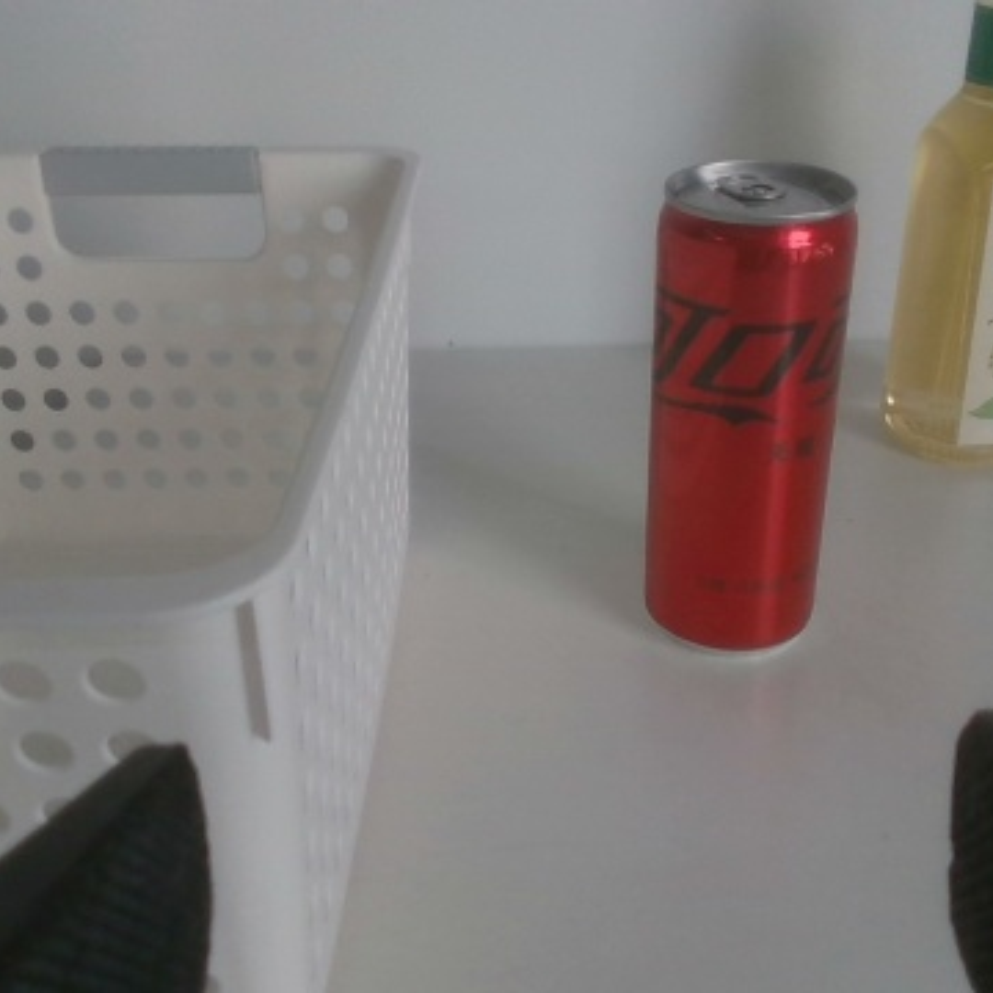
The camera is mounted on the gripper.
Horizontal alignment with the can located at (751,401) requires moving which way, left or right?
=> right
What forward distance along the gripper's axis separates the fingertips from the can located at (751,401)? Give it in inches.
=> 9.2 inches
